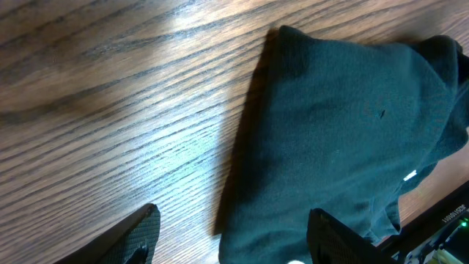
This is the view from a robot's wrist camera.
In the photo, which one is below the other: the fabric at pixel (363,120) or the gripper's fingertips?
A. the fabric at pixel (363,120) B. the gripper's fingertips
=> B
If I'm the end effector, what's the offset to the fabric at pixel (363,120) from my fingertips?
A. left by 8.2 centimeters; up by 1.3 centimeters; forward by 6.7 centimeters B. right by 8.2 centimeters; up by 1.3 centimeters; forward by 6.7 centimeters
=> B
